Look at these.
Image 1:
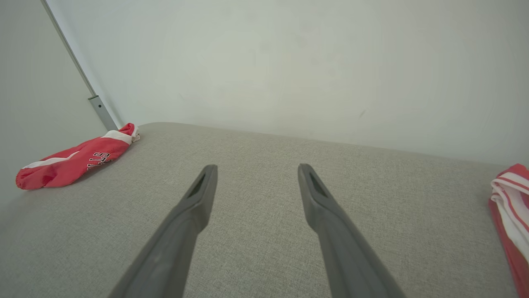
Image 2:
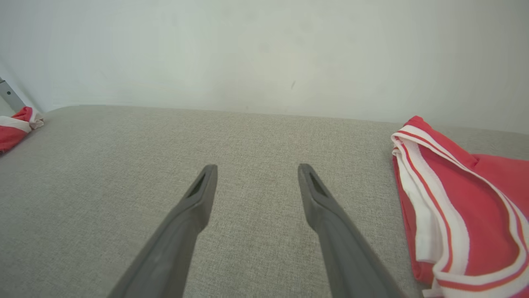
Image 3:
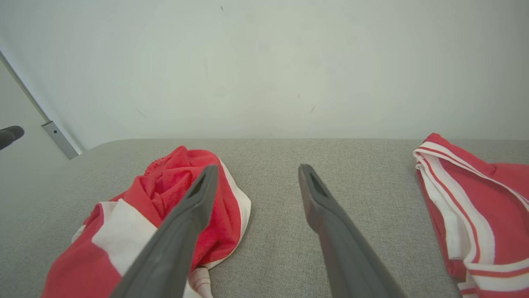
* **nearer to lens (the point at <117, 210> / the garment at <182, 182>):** The point at <117, 210>
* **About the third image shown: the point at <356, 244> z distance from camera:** 6.6 cm
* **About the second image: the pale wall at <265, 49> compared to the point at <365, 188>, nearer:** The point at <365, 188>
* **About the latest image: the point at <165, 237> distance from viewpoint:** 6.5 cm
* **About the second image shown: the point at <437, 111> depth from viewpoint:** 39.6 cm
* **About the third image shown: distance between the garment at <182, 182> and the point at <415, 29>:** 45.5 cm
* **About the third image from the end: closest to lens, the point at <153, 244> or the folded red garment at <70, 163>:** The point at <153, 244>
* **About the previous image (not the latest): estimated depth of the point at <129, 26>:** 46.2 cm
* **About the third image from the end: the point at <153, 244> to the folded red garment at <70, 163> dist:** 42.3 cm
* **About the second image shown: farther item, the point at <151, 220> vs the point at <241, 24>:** The point at <241, 24>
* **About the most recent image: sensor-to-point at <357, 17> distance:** 36.5 cm
